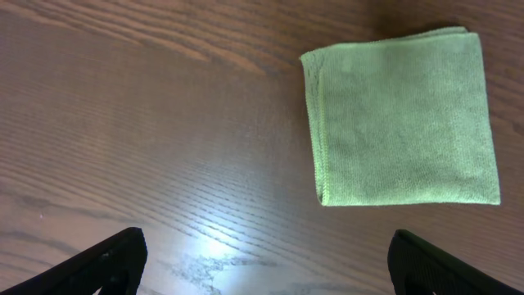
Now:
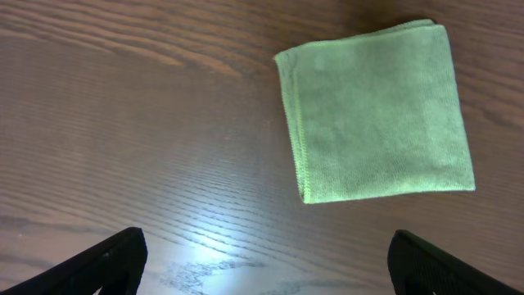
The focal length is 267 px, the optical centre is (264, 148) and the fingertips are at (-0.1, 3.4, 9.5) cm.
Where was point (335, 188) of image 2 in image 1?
[354, 193]
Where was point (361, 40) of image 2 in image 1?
[390, 44]
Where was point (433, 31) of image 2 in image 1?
[466, 39]
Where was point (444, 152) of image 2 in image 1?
[470, 164]
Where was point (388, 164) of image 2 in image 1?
[410, 171]
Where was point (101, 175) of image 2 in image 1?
[121, 163]
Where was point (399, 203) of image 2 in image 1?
[419, 212]
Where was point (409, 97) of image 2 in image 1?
[436, 104]
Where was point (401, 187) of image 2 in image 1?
[422, 196]
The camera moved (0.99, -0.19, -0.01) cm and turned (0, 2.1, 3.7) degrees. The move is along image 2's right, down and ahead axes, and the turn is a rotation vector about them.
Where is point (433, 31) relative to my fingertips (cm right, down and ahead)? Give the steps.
In image 1: (466, 39)
Lens distortion: small
Without the rotation = (466, 39) rotated by (0, -2.1, -3.7) degrees = (444, 30)
Shift in x = 444 - 433 = 11 px
Pixels from centre = 444 - 264 = 180 px
Depth = (focal length * move right - pixels from centre * move ahead) / shift = (267 * 0.99 - 180 * (-0.01)) / 11 = (264.33 - (-1.8)) / 11 = 266.13 / 11 = 24.2 cm
Right of the camera ≈ 15.6 cm
Down from the camera ≈ -10.7 cm
Offset = (right, down, depth) - fingertips = (15.6, -10.7, 24.2) - (-0.1, 3.4, 9.5) = (15.7, -14.1, 14.7) cm
Is that point where the fingertips would close? no
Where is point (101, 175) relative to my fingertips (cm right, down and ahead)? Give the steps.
In image 1: (121, 163)
Lens distortion: small
Without the rotation = (121, 163) rotated by (0, -2.1, -3.7) degrees = (109, 173)
Shift in x = 109 - 101 = 8 px, too small to triangulate
Estimated depth ≈ 27.5 cm
Right of the camera ≈ -17.0 cm
Down from the camera ≈ 2.9 cm
Offset = (right, down, depth) - fingertips = (-17.0, 2.9, 27.5) - (-0.1, 3.4, 9.5) = (-16.9, -0.5, 18.0) cm
Is that point where the fingertips would close? no
